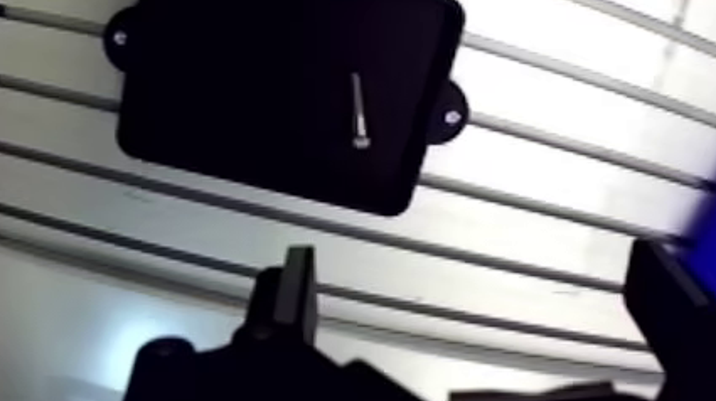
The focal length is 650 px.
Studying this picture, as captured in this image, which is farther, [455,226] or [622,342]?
[622,342]

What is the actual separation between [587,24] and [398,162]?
15.8 cm

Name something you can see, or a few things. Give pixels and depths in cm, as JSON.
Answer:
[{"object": "rounded knuckle", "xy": [162, 368], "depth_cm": 11.2}]

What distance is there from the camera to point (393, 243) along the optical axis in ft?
1.52

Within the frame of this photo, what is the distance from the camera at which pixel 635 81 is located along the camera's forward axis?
417 millimetres

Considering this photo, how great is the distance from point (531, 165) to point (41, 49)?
1.147 feet

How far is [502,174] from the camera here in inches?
17.37

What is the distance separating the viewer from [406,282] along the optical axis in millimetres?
473

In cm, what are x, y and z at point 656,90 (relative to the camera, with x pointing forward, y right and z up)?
(42.0, 21.2, 7.7)

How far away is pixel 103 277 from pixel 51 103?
0.13 m

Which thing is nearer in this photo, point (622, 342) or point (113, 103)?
point (113, 103)

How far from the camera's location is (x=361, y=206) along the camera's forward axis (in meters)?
0.43

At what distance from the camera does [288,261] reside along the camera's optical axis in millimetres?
154

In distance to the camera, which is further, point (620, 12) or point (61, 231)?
point (61, 231)

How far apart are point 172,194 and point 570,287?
305mm

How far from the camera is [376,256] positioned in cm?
46.4

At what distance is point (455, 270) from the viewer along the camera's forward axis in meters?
0.47

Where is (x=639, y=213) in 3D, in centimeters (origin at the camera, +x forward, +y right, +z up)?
(45.7, 21.3, -1.0)
